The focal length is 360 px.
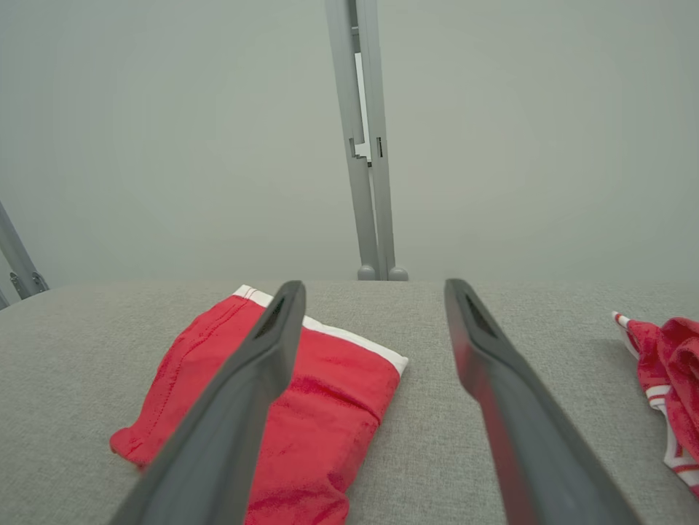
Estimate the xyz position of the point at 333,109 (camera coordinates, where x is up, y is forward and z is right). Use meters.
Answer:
(0.279, 0.651, -0.029)

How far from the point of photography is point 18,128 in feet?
2.759

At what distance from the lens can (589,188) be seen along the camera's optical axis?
0.592 m

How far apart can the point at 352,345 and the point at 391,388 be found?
0.042m

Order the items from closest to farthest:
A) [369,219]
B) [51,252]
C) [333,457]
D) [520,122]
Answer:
1. [333,457]
2. [520,122]
3. [369,219]
4. [51,252]

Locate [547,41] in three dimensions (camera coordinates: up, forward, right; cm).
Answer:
(33.3, 52.0, 29.8)

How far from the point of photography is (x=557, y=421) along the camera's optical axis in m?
0.063

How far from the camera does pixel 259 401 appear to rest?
0.077 meters

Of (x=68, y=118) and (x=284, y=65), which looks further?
(x=68, y=118)

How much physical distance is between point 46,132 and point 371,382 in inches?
39.43

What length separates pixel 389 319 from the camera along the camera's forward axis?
361 millimetres

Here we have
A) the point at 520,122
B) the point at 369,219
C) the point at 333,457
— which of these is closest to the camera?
the point at 333,457

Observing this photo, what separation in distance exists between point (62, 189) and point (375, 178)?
2.598 ft

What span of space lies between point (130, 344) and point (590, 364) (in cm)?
43.1

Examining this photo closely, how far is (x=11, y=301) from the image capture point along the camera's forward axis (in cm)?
103.1

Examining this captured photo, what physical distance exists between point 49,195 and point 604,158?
1237mm

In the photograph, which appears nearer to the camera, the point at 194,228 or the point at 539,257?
the point at 539,257

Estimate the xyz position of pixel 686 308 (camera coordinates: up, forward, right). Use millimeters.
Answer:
(-44, 321, 318)

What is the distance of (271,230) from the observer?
0.799 metres

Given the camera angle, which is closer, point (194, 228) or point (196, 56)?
point (196, 56)

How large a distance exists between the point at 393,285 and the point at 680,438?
28.6 cm

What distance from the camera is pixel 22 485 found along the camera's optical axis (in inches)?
9.60

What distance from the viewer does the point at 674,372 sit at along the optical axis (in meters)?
0.215
